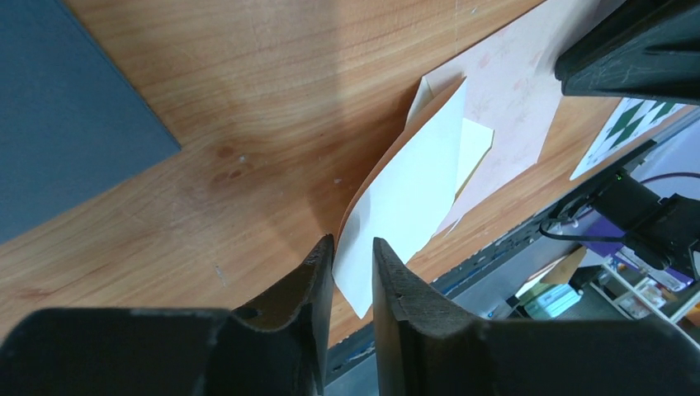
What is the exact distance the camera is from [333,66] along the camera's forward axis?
12.0cm

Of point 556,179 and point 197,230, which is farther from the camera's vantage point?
point 556,179

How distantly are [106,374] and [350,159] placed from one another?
136mm

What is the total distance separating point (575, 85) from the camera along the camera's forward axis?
0.607 feet

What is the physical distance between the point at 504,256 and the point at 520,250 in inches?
2.21

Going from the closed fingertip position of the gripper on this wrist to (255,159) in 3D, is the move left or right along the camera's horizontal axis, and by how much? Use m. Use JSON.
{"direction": "left", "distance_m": 0.035}

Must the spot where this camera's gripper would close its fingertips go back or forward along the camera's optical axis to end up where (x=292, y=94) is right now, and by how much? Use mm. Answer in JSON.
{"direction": "back", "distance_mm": 30}

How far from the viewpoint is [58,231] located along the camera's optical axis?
0.11 metres

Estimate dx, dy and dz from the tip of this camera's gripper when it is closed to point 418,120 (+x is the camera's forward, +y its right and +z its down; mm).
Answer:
(9, 29, -53)

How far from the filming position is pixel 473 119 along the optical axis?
0.638 feet

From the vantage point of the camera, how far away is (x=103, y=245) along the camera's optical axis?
0.12 m

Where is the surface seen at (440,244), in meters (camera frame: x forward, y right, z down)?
(0.314, 0.074, 0.038)

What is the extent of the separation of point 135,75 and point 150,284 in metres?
0.09

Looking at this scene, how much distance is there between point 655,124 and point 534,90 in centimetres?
36.5

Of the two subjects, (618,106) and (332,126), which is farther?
(618,106)

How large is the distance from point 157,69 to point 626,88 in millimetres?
212

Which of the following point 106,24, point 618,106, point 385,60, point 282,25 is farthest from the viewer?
point 618,106

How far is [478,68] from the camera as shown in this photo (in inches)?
6.50

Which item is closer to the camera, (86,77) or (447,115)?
(86,77)

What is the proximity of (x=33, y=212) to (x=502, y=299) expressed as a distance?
868mm

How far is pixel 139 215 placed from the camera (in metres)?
0.12

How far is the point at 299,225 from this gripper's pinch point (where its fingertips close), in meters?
0.04

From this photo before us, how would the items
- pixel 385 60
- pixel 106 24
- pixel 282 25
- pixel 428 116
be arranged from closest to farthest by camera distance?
pixel 106 24
pixel 282 25
pixel 385 60
pixel 428 116

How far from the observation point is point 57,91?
8.2 cm

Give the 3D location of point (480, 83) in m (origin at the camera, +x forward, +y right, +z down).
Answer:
(0.175, 0.061, -0.058)

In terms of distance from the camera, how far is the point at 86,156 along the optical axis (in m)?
0.10

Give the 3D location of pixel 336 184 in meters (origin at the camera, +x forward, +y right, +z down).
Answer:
(0.168, -0.009, -0.008)
